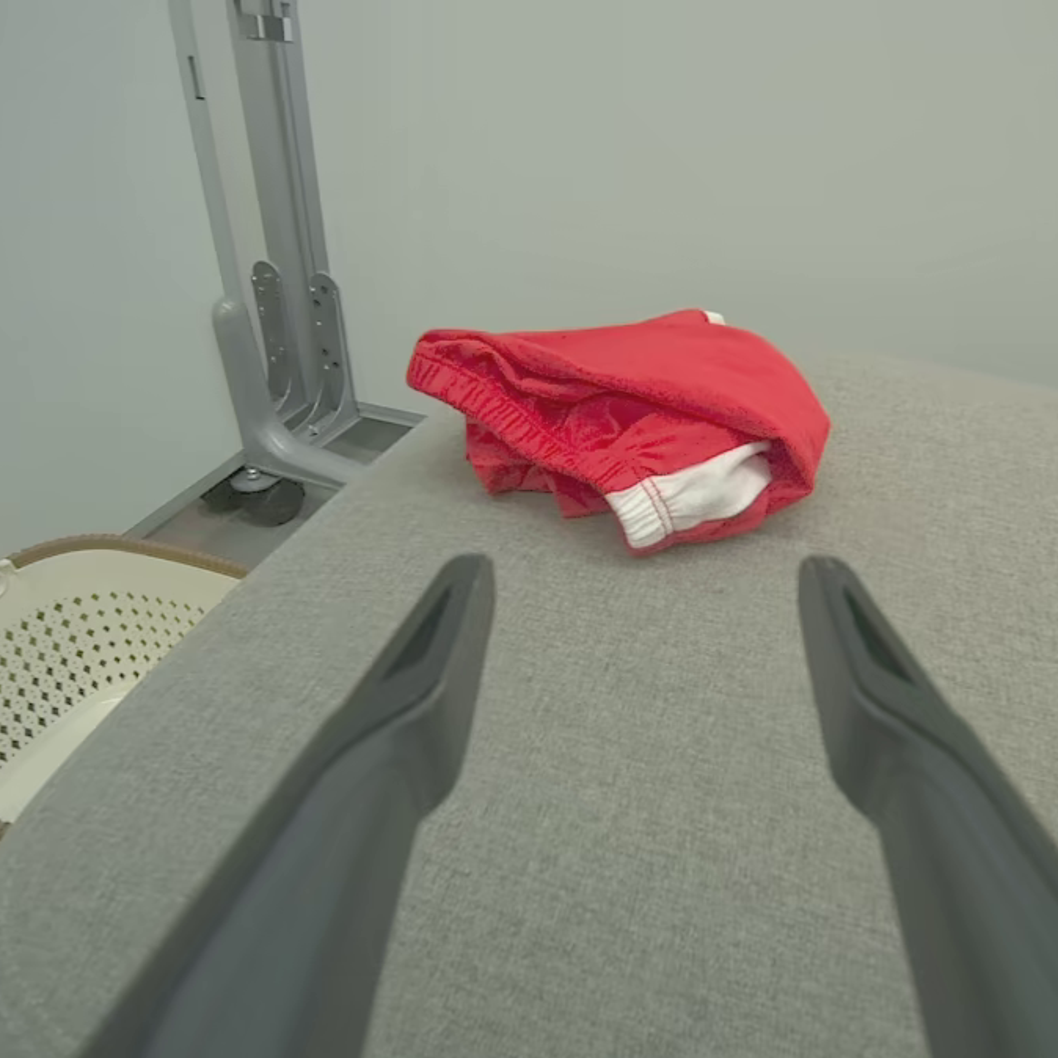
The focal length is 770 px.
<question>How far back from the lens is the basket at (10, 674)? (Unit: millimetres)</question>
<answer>600 mm</answer>
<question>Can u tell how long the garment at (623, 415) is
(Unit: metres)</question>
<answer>0.148 m</answer>
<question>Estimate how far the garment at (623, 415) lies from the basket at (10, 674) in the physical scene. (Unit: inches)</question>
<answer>23.5 in</answer>
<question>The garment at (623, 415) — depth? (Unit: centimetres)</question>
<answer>30.4 cm</answer>
